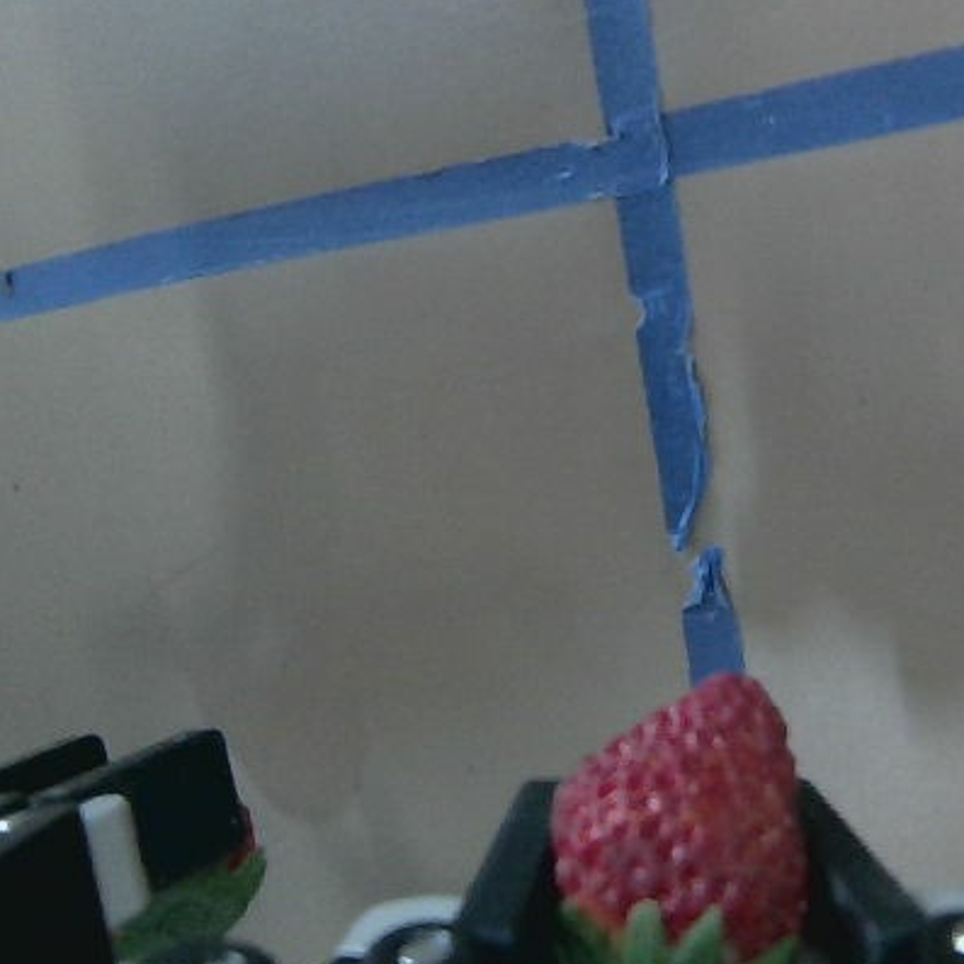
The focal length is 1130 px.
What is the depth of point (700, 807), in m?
0.133
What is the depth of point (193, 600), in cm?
22.8
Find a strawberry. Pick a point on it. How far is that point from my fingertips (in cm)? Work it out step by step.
Where the fingertips would meet: pixel (666, 844), depth ≈ 16.0 cm
Strawberry: pixel (678, 841), depth ≈ 13.0 cm
Ahead = object depth − fingertip depth = 13.0 − 16.0 = -3.0 cm
Right of the fingertips ≈ -0.1 cm
Down from the fingertips ≈ -1.1 cm
Total distance = √(ahead² + right² + down²) = √((-3.0)² + (-0.1)² + (-1.1)²) = 3.2 cm
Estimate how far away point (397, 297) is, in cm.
19.6
